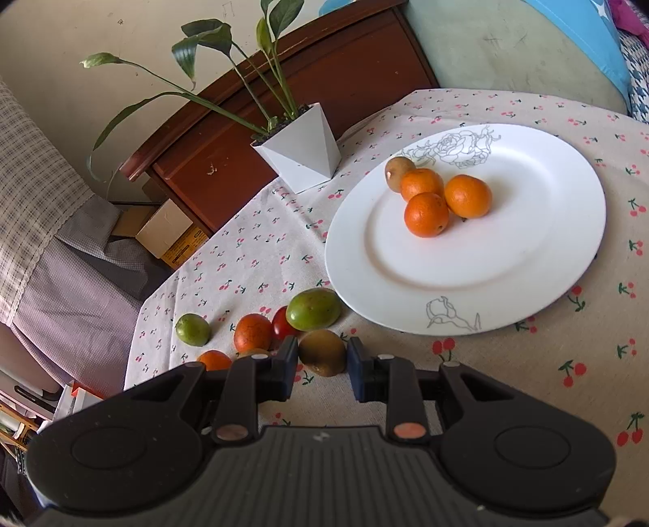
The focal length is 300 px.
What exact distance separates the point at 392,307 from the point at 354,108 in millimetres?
355

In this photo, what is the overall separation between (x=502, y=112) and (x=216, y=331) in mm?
359

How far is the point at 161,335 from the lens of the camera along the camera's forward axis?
319 mm

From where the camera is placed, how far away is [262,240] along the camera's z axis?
0.336m

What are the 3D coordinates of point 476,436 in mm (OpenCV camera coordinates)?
(33, 34, 50)

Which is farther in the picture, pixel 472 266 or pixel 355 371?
pixel 472 266

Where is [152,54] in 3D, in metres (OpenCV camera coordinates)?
(-0.426, -0.555, 0.527)

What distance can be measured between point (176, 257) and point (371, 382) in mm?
566

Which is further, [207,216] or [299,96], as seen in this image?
[207,216]

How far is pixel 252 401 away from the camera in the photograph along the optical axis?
0.070m

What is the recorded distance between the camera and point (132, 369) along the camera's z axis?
305mm

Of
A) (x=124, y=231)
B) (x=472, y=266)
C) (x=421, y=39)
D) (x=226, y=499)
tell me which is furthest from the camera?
(x=124, y=231)

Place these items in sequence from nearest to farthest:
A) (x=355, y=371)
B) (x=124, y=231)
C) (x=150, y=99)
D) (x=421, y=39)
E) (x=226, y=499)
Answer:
(x=226, y=499) < (x=355, y=371) < (x=150, y=99) < (x=421, y=39) < (x=124, y=231)

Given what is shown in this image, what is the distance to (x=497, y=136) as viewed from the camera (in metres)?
0.200

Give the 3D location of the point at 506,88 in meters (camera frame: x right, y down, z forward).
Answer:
(0.252, -0.251, 0.295)

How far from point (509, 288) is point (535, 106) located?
0.229m

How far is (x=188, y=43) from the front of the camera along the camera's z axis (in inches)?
5.82

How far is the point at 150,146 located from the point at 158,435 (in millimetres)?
386

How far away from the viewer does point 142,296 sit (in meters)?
0.521

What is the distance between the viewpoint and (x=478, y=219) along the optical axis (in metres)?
0.174

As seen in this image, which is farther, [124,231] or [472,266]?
[124,231]

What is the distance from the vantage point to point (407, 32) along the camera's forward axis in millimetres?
347

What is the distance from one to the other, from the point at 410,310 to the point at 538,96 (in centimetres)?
28.3
